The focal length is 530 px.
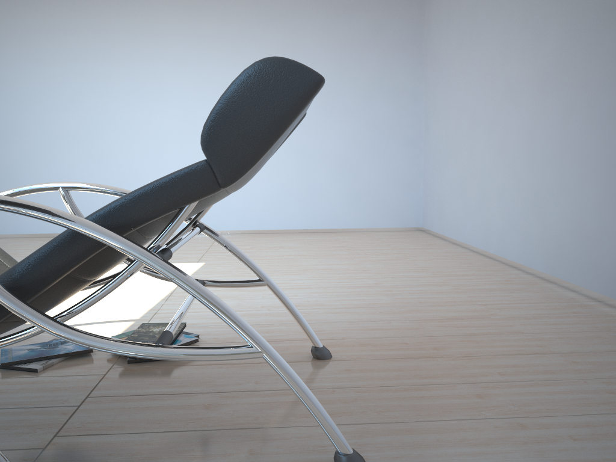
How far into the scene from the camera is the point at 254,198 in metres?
6.00

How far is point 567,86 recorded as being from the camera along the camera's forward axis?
10.1 ft

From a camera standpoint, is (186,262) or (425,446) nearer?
(425,446)

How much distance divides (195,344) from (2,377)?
0.68 meters

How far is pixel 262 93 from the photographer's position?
1.16 meters

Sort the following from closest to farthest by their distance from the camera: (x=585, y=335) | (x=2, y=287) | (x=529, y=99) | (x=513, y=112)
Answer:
1. (x=2, y=287)
2. (x=585, y=335)
3. (x=529, y=99)
4. (x=513, y=112)

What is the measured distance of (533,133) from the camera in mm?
3496

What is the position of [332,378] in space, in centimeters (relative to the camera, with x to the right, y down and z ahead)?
(8, 50, 181)

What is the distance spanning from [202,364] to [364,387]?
612 millimetres

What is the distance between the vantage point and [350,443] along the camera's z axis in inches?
54.3

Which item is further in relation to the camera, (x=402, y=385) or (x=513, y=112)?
(x=513, y=112)

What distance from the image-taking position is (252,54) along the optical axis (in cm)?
583

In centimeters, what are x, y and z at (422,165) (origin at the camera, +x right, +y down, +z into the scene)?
(131, -74, 609)

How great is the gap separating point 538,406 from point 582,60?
216 cm

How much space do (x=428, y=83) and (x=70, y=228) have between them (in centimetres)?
526

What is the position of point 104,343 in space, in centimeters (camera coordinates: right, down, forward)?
(-45, 25, 118)

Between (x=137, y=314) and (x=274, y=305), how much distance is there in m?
0.69

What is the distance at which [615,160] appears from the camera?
267cm

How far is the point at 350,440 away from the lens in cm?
139

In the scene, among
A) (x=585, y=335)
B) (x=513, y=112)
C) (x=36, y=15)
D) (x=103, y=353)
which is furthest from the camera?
(x=36, y=15)

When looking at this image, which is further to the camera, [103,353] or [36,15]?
[36,15]

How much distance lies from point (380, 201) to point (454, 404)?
4597 millimetres

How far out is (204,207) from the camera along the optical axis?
1.43 metres
